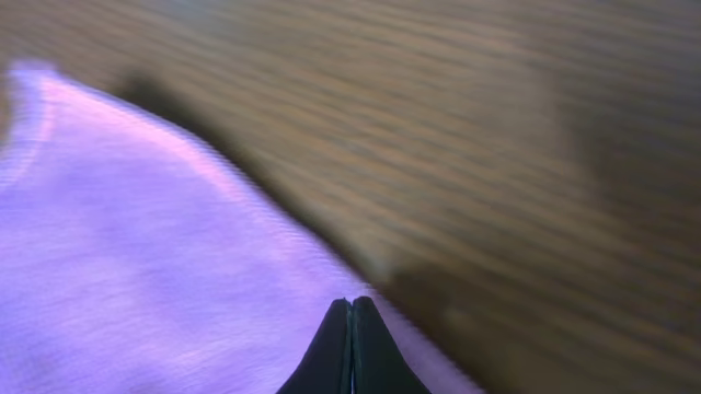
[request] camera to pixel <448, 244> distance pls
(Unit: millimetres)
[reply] 116 millimetres.
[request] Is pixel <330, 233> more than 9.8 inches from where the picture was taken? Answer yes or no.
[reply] No.
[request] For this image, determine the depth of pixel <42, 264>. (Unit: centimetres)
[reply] 13.7 centimetres.
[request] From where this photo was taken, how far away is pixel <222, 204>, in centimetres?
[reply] 13.1 centimetres.
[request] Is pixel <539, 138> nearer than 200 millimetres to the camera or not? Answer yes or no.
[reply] Yes.
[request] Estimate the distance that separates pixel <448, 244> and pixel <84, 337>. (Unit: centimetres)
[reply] 13.3 centimetres.
